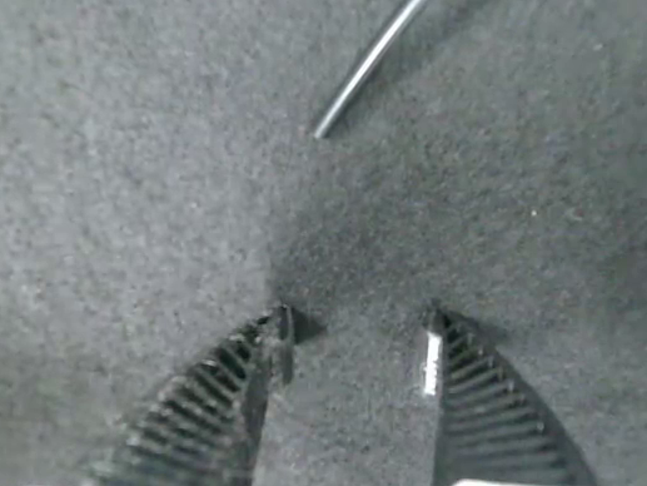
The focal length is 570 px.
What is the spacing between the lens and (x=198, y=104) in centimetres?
10.5

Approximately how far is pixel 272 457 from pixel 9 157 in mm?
88

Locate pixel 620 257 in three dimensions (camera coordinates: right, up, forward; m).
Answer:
(0.059, -0.003, 0.114)

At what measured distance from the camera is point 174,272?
119mm

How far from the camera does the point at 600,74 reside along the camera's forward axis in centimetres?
10.1

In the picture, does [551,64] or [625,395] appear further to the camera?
[625,395]

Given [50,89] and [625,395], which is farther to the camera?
[625,395]

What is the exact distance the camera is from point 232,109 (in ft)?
0.346

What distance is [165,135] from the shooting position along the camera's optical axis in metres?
0.108

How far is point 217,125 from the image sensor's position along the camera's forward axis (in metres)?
0.107

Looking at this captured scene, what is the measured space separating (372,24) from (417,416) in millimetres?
86

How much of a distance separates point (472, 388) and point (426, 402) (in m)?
0.034

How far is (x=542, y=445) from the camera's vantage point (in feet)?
0.282

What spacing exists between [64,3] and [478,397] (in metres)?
0.098

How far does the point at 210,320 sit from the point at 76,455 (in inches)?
2.09

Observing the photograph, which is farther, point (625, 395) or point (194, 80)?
point (625, 395)

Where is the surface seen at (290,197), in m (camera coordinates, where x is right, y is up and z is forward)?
(-0.006, 0.009, 0.112)

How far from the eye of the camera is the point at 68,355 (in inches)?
5.04

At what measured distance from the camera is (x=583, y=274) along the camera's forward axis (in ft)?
0.380

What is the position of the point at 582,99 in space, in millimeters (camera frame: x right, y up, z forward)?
(47, 26, 102)

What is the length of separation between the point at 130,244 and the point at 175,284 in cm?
1.2
